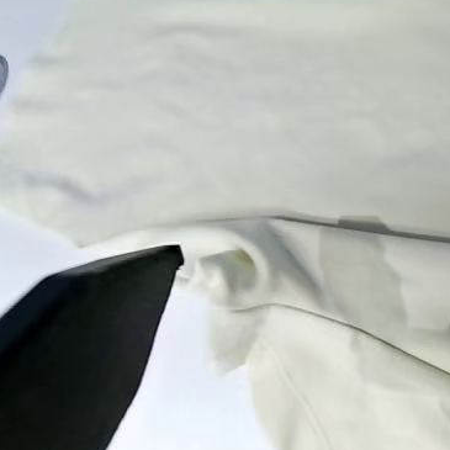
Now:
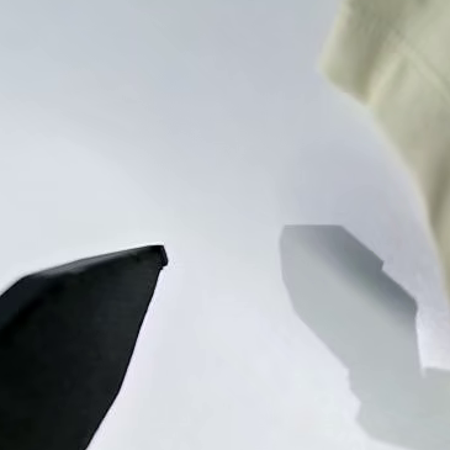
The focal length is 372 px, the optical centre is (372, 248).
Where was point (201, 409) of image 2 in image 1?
out of view
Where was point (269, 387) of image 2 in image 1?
out of view
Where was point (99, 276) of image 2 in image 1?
on the gripper
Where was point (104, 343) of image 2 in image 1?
on the gripper
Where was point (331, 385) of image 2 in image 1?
out of view
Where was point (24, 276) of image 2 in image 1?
on the gripper
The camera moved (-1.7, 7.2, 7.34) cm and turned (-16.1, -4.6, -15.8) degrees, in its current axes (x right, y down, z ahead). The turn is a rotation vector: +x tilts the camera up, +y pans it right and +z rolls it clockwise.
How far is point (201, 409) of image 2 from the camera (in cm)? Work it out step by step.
Same point in image 1: out of view, so can't triangulate
Depth by eye ≈ 12.9 cm
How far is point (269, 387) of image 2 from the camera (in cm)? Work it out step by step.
Same point in image 1: out of view, so can't triangulate
Depth by eye ≈ 12.1 cm
